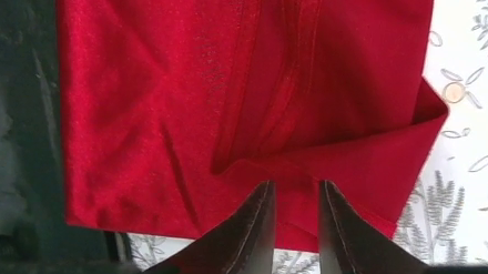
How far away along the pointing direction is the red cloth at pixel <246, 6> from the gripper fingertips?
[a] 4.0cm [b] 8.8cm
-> b
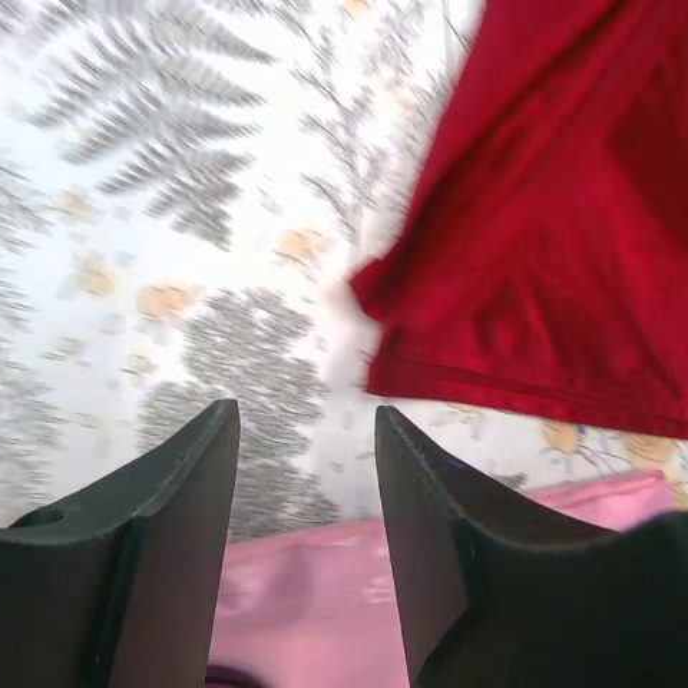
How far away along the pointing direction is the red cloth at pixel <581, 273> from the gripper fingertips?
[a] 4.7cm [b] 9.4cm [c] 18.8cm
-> b
